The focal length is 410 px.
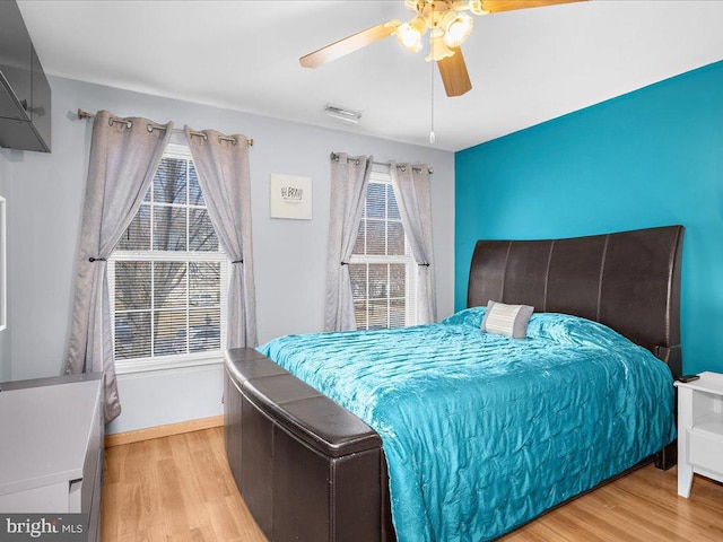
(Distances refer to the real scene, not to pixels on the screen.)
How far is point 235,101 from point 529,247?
2823 mm

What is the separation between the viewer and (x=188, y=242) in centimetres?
331

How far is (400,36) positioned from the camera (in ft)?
5.74

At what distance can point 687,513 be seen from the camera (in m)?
2.08

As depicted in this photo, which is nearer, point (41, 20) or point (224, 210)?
point (41, 20)

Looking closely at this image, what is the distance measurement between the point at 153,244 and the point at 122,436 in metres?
1.45

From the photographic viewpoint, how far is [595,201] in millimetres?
3324

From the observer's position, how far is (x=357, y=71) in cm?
276

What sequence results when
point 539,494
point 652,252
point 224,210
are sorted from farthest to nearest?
point 224,210 → point 652,252 → point 539,494

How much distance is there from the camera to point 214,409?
3.37 metres

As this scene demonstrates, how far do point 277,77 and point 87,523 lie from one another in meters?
2.69

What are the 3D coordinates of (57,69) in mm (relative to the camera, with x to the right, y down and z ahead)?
(-2043, -1353, 2719)

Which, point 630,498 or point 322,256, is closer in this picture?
point 630,498

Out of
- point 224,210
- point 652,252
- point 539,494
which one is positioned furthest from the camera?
point 224,210

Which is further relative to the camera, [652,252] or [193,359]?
[193,359]

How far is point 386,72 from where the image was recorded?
278 centimetres

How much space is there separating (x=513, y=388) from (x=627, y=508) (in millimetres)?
984

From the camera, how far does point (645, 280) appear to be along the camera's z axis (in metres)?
2.79

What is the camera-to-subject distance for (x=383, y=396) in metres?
1.65

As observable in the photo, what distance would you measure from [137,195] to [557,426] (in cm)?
312

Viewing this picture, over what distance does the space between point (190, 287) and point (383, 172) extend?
7.24 feet

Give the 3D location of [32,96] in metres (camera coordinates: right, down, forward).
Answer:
(-1.65, -0.87, 2.03)

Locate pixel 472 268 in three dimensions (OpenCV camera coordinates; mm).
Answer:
(1156, -29, 4211)
